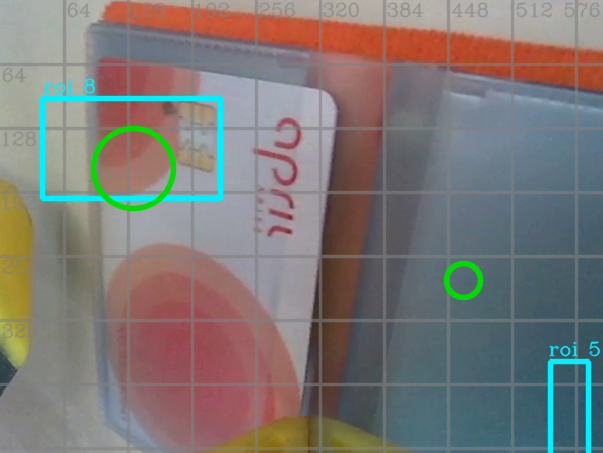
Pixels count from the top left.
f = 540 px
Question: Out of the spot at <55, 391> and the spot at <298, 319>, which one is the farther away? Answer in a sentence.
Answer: The spot at <55, 391> is more distant.

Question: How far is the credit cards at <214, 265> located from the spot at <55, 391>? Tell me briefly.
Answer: Roughly 9.8 centimetres in a straight line.

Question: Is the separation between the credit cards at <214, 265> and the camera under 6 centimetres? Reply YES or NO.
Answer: NO

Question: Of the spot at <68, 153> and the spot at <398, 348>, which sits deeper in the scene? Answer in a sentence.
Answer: That's the spot at <68, 153>.

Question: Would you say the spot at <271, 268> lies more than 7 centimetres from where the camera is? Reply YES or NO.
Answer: YES

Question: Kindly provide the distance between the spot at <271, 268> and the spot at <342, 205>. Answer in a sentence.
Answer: That's roughly 2.0 centimetres.

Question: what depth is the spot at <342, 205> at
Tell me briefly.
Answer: Approximately 9.1 centimetres.

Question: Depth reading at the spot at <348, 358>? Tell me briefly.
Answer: 9.8 centimetres or so.

